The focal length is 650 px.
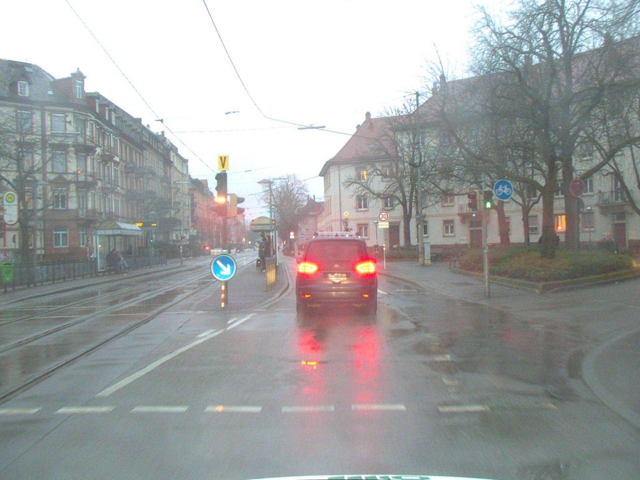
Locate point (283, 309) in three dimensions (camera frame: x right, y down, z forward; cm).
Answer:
(-90, 162, 1592)

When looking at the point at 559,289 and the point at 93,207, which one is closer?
the point at 559,289

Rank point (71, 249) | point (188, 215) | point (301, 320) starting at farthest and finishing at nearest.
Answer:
point (71, 249)
point (188, 215)
point (301, 320)

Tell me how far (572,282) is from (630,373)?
13.8 m

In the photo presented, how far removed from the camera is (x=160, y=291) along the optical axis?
15.8 meters

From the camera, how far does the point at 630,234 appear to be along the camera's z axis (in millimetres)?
52547

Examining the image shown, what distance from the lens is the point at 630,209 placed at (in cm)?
5206

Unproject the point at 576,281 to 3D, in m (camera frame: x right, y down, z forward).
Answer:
(8.31, 1.26, 20.64)

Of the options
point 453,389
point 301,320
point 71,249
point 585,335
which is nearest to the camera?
point 453,389

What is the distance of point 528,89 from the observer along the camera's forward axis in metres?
22.8

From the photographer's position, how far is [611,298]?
1526 cm

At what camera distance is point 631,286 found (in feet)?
62.8

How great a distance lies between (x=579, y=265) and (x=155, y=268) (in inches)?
538

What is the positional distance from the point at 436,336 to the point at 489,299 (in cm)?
910

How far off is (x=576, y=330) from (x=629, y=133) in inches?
735

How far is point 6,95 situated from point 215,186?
56.7 metres

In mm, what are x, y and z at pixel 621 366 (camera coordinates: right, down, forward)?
(3639, 1453, 7685)

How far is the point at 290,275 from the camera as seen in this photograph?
53.9ft

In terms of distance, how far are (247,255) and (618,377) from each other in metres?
10.5

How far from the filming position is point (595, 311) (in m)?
13.0

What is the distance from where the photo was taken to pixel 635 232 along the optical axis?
5207 cm

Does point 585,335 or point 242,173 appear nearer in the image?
point 585,335

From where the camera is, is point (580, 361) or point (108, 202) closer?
point (580, 361)
